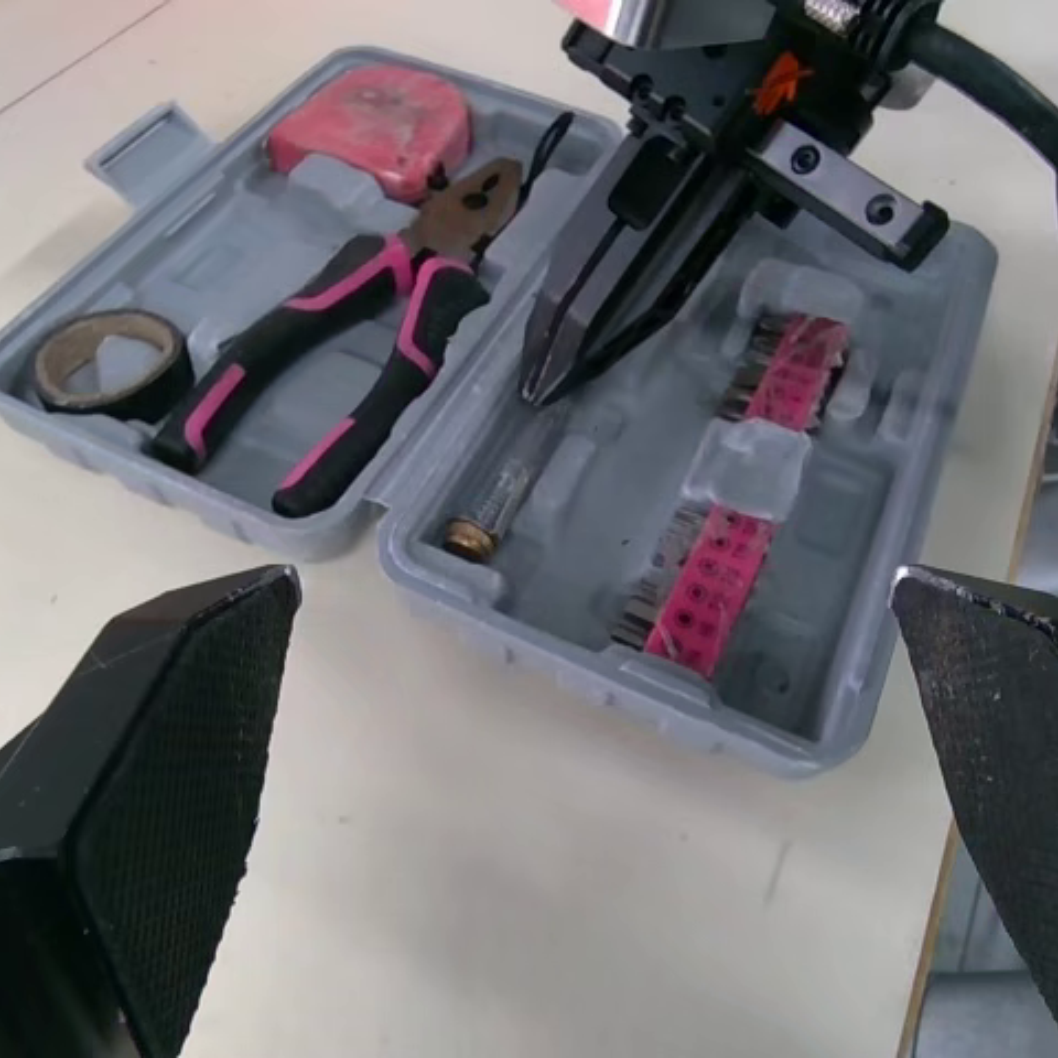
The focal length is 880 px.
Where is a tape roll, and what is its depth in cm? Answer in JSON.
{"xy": [146, 397], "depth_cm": 24.1}
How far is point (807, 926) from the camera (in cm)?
18.1
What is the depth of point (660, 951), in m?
0.18
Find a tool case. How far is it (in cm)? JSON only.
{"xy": [223, 236], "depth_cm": 28.2}
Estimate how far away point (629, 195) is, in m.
0.21
